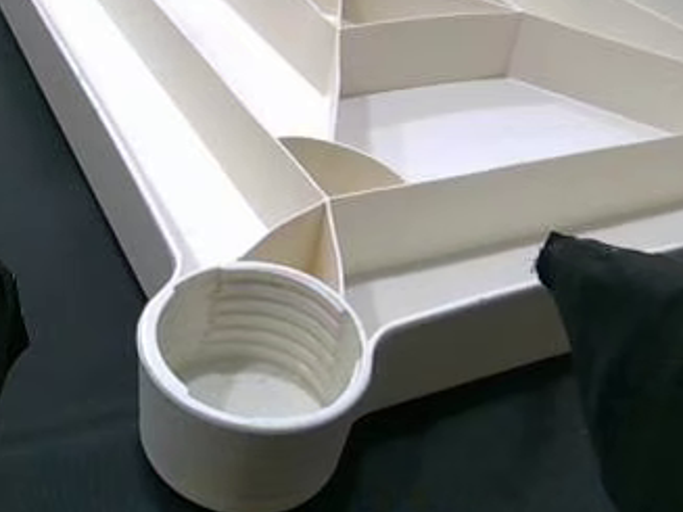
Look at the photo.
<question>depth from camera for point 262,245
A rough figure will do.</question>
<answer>23 centimeters.</answer>
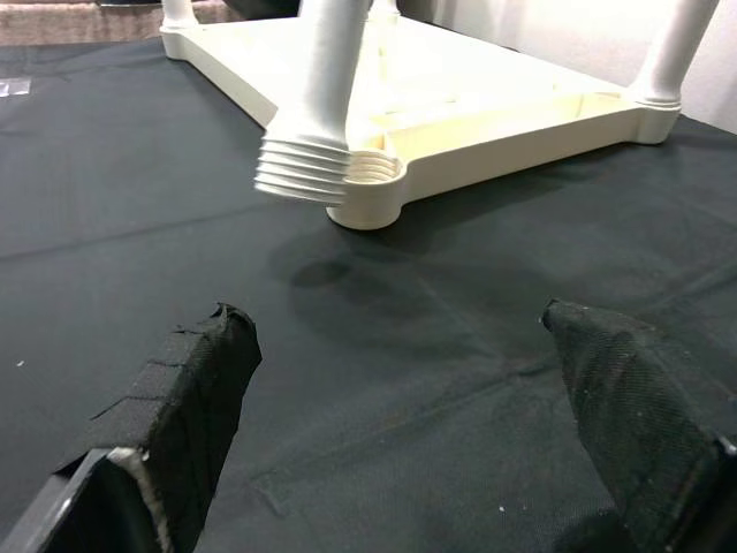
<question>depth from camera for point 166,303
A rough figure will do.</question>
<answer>25 centimeters.</answer>
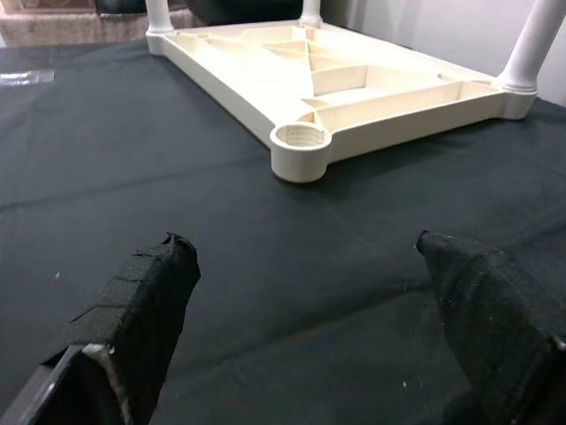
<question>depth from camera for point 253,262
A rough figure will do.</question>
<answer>24 centimeters.</answer>
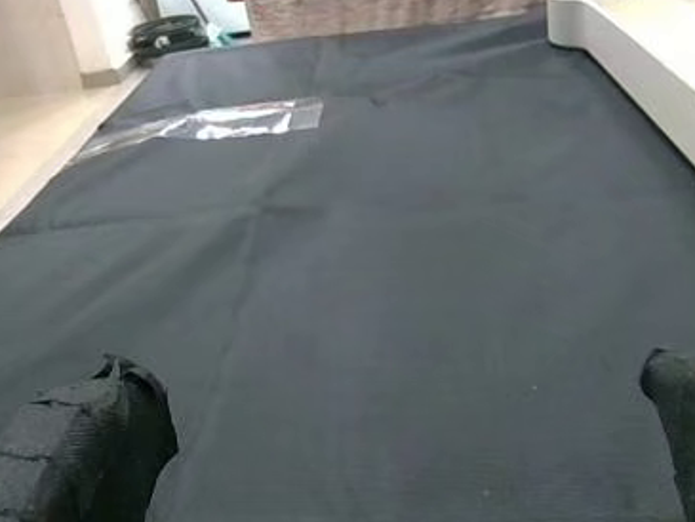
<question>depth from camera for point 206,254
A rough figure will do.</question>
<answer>36 centimeters.</answer>
